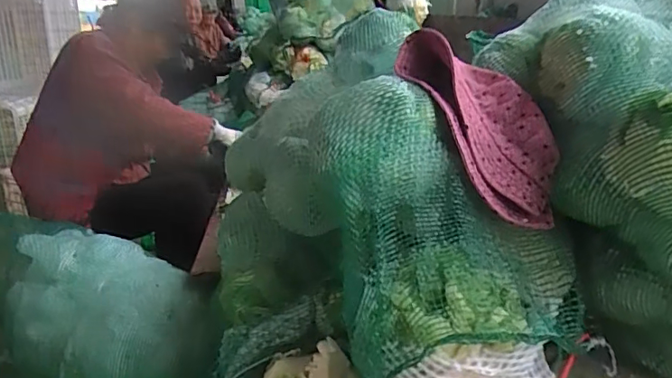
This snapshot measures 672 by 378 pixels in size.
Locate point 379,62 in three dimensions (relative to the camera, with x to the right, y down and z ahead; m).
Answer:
(0.078, -0.225, 0.940)

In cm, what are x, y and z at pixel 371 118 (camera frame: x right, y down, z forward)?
(4.6, -9.1, 67.2)

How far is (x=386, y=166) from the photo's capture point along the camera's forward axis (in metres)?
0.661

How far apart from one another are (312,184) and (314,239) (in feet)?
0.365

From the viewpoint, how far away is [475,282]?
0.604m

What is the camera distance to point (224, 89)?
9.220 feet

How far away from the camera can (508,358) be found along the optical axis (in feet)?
1.952

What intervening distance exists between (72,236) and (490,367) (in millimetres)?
1080

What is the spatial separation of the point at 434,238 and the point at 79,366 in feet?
2.808

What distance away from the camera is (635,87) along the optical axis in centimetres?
63.2

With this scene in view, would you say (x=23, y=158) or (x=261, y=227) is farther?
(x=23, y=158)

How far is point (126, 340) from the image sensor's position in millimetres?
1044

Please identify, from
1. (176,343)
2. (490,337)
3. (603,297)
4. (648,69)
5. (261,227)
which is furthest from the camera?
(176,343)

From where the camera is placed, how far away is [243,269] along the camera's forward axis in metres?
0.907

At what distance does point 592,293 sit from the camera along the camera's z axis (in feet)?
2.498

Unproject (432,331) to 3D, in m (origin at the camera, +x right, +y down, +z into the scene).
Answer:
(0.106, 0.156, 0.577)

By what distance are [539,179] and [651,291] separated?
0.726 ft

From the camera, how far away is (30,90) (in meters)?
2.487

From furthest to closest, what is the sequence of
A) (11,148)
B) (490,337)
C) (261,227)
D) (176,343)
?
(11,148) > (176,343) > (261,227) > (490,337)

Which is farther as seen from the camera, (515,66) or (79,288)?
(79,288)

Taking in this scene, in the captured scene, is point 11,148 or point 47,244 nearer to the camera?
point 47,244

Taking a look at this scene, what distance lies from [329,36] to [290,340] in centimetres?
197.1

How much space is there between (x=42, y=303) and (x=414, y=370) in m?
0.947
